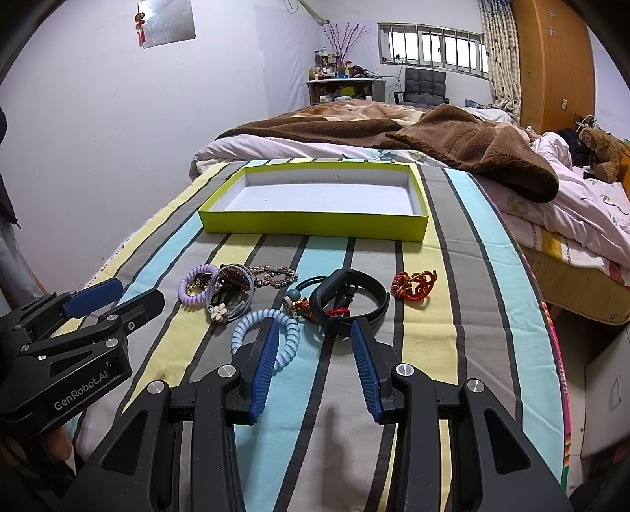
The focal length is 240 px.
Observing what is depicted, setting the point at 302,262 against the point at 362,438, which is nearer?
the point at 362,438

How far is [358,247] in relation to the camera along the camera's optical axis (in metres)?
0.255

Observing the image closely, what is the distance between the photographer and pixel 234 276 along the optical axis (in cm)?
20.8

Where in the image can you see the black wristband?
(350, 301)

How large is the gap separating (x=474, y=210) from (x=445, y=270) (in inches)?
5.72

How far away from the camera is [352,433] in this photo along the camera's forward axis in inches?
4.87

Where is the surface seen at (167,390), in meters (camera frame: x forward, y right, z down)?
(0.063, -0.049, 0.042)

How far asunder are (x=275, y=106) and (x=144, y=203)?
1.399 meters

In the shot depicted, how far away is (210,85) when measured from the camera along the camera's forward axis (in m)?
1.179

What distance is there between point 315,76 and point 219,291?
2719 millimetres

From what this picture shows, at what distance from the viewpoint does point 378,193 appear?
332 millimetres

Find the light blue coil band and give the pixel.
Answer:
(292, 333)

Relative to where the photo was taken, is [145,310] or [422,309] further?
[422,309]

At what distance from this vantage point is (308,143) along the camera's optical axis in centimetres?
65.5

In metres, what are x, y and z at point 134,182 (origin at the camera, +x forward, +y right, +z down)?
(1.019, -0.989, -0.455)

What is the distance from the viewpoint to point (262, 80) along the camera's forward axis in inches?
60.91

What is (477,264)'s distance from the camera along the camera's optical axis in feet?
0.700

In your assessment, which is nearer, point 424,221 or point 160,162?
point 424,221

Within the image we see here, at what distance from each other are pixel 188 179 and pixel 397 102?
2.015 m
